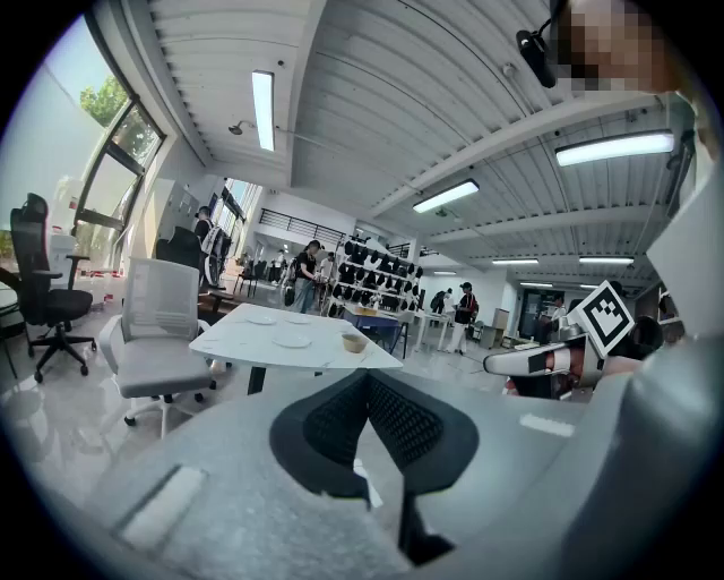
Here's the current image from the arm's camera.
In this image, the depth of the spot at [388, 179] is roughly 264.4 centimetres.
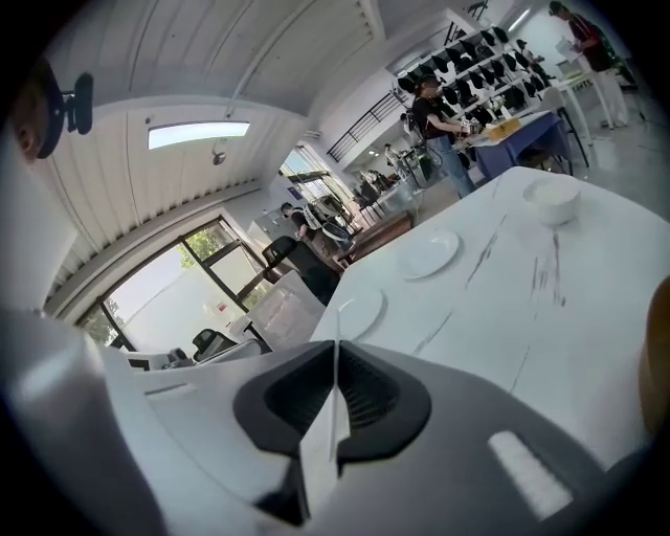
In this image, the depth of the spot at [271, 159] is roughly 288.5 centimetres.
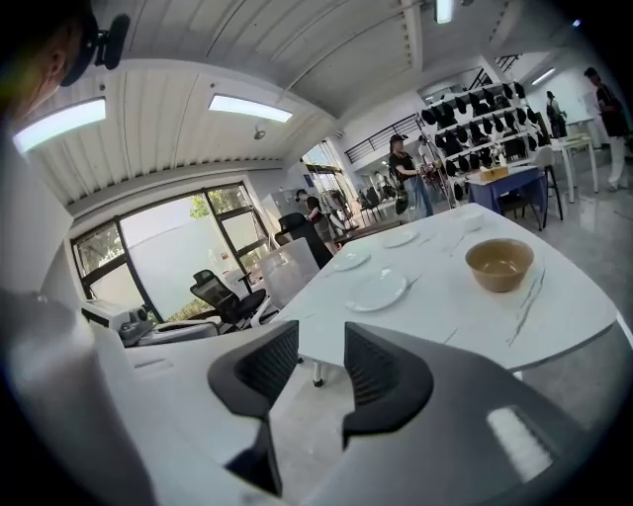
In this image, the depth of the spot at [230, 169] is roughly 256.0 centimetres.
